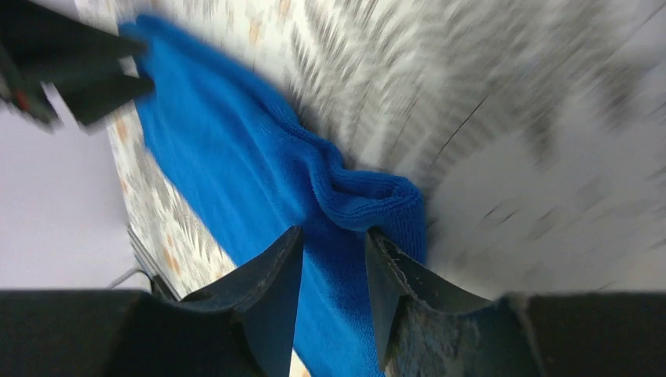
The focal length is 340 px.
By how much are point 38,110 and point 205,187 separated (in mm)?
134

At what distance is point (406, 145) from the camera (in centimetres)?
12.9

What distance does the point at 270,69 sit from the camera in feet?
0.594

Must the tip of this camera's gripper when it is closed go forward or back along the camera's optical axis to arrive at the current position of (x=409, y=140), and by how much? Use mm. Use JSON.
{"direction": "back", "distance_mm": 22}

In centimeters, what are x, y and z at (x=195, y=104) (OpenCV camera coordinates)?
(-9.9, -6.2, 23.8)

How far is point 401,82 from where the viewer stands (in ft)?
0.403

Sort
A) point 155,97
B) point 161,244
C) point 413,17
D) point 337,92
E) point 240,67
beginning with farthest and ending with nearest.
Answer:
point 161,244 → point 155,97 → point 240,67 → point 337,92 → point 413,17

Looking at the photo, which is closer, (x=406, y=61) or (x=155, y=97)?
(x=406, y=61)

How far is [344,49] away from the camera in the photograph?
0.457 ft

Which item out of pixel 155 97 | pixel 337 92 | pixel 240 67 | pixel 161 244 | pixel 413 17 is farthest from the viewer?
pixel 161 244

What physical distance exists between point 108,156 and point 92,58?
51.4 cm

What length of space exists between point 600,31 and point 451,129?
0.147 ft

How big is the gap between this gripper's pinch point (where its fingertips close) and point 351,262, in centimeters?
1.6

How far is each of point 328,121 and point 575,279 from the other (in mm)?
111

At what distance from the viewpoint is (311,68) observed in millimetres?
157

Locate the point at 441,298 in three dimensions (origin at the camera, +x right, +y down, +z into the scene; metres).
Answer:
(0.023, 0.023, 0.073)

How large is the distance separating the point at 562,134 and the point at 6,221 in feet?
2.694

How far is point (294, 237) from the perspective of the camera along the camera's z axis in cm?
12.7

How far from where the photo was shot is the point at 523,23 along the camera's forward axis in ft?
0.295

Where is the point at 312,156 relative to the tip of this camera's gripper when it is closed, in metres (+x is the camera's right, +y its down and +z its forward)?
(-0.010, -0.033, 0.004)

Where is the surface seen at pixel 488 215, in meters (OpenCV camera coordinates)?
(0.050, 0.008, 0.112)

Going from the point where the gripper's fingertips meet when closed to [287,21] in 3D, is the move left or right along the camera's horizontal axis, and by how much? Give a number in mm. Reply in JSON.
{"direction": "left", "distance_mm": 22}

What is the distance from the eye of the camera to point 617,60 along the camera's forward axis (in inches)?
3.08

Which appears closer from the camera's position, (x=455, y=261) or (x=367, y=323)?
(x=455, y=261)

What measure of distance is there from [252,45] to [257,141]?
56 mm

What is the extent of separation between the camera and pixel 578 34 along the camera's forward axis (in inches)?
3.24

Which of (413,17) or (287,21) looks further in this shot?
(287,21)
